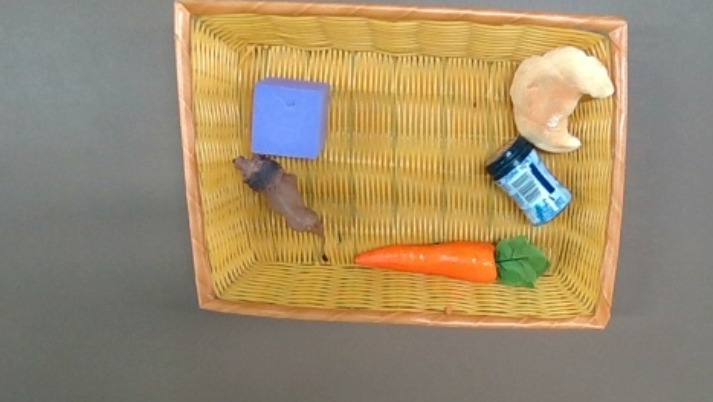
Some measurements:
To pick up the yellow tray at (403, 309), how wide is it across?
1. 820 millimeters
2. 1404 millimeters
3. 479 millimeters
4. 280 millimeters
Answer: 4.
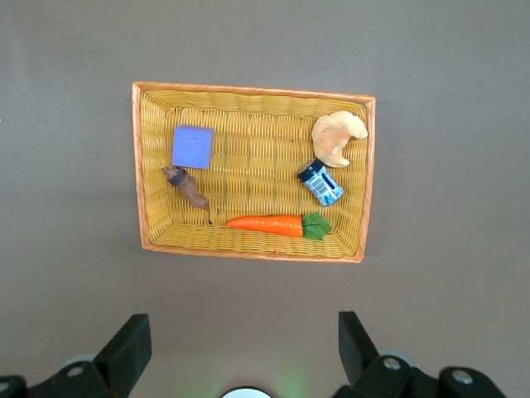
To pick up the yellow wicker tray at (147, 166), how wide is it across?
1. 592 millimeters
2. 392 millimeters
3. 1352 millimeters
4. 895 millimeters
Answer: 2.
